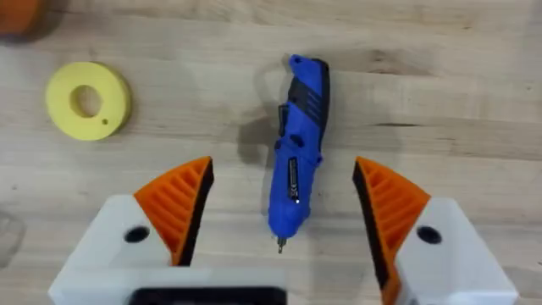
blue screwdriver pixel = column 298, row 152
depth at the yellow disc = 361 millimeters
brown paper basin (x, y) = No brown paper basin in view
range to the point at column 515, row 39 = 355 millimeters
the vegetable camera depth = Not in frame
